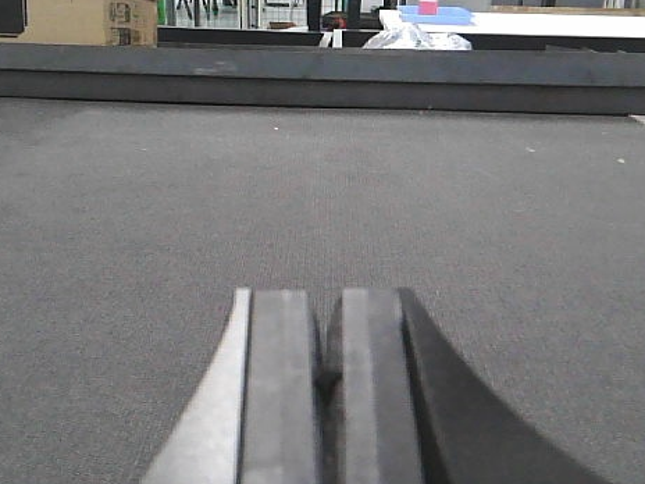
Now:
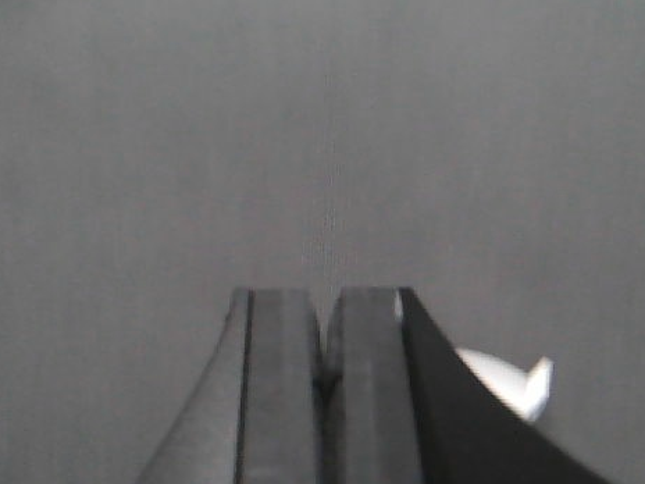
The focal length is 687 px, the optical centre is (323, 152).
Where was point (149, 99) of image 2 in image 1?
[112, 218]
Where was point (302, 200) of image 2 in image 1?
[258, 295]
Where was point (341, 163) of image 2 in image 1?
[301, 269]
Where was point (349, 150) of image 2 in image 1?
[310, 260]
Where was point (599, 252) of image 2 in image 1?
[567, 348]
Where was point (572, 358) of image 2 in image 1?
[545, 434]
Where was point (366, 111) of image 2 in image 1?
[328, 234]
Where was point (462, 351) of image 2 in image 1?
hidden
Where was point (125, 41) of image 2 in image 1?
[97, 178]
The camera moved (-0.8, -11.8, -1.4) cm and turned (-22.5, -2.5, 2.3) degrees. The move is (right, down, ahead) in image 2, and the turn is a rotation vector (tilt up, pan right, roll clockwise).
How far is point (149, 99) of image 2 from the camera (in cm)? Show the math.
Match in image 1: (112, 218)
Lens distortion: small
Without the rotation = (112, 218) rotated by (22.5, 2.5, -2.3) degrees = (135, -49)
Disparity in y = -49 - 99 = -148 px
Pixels from centre = -49 - 152 = -201 px
Depth = (focal length * move down - pixels from centre * move ahead) / disparity = (687 * (-11.8) - (-201) * (-1.4)) / (-148) = (-8106.6 - 281.4) / (-148) = -8388 / (-148) = 56.7 cm
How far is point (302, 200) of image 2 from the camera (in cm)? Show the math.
Match in image 1: (258, 295)
Lens distortion: small
Without the rotation = (258, 295) rotated by (22.5, 2.5, -2.3) degrees = (289, 24)
Disparity in y = 24 - 200 = -176 px
Pixels from centre = 24 - 152 = -128 px
Depth = (focal length * move down - pixels from centre * move ahead) / disparity = (687 * (-11.8) - (-128) * (-1.4)) / (-176) = (-8106.6 - 179.2) / (-176) = -8285.8 / (-176) = 47.1 cm
